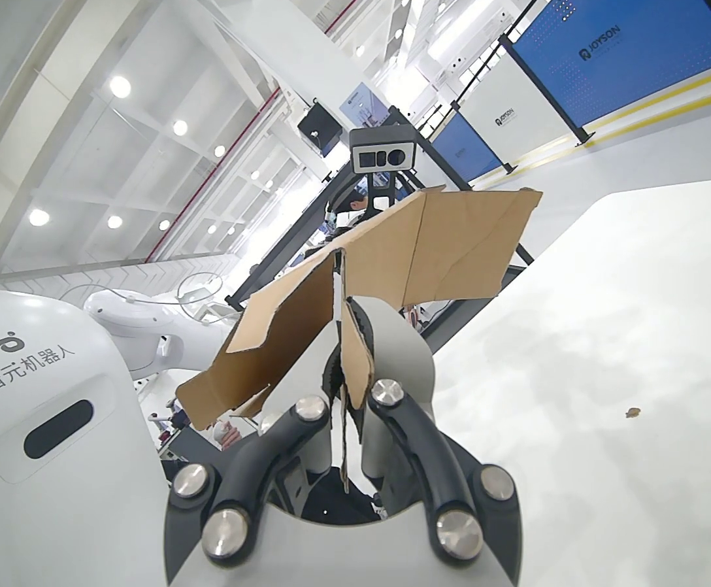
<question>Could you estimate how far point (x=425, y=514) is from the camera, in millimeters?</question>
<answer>60 millimeters.</answer>
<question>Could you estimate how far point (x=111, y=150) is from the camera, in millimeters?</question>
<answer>3591 millimeters.</answer>
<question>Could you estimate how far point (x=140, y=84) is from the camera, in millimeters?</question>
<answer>3381 millimeters.</answer>
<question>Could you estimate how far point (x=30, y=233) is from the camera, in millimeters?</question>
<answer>3323 millimeters.</answer>
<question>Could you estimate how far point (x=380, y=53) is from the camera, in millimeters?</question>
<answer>5839 millimeters.</answer>
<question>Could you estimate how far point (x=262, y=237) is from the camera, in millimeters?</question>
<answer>5948 millimeters.</answer>
